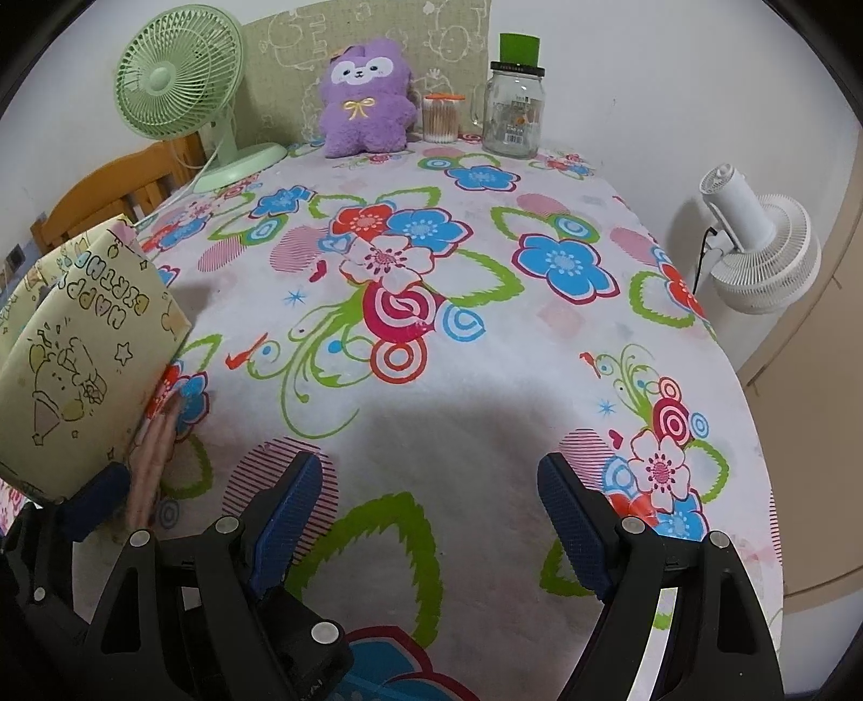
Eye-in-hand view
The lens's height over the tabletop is 0.13 m.
